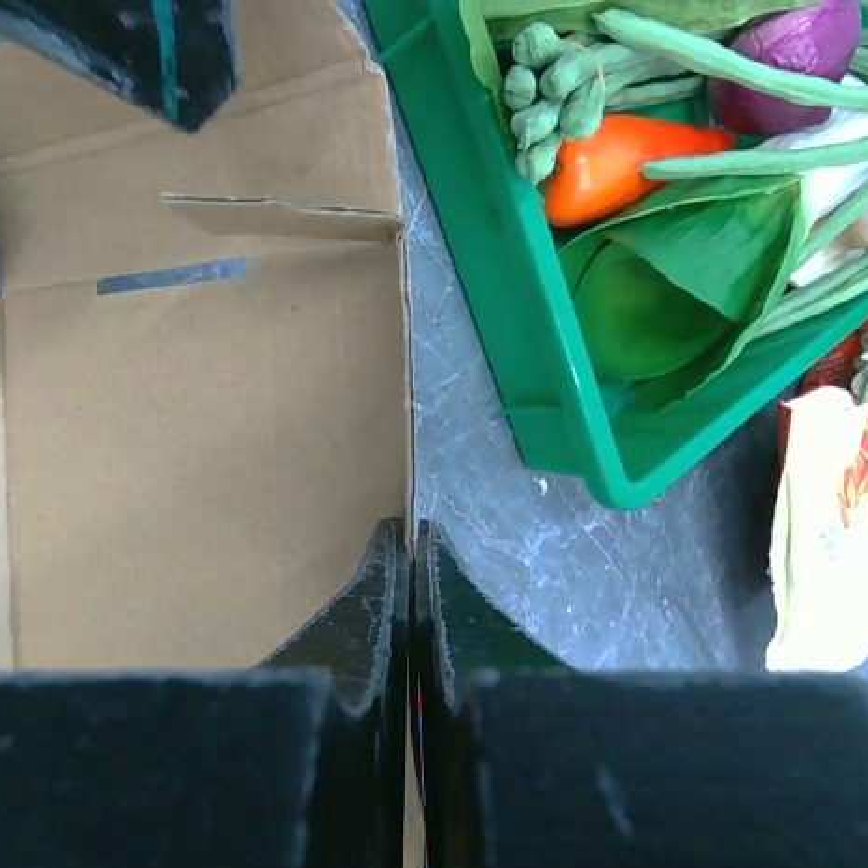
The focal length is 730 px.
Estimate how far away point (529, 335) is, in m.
0.288
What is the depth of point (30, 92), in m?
0.168
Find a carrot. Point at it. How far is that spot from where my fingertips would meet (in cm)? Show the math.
Where the fingertips would meet: at (411, 538), depth ~ 14.9 cm
Carrot: at (598, 182), depth ~ 30.9 cm
Ahead = object depth - fingertip depth = 30.9 - 14.9 = 16.0 cm
Right of the fingertips ~ 7.7 cm
Down from the fingertips ~ -13.2 cm
Distance = sqrt(ahead**2 + right**2 + down**2) = sqrt(16.0**2 + 7.7**2 + (-13.2)**2) = 22.1 cm
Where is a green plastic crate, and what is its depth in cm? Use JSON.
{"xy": [568, 447], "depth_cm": 30.1}
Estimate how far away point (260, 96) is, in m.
0.150
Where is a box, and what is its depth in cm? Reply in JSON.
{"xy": [92, 475], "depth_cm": 19.3}
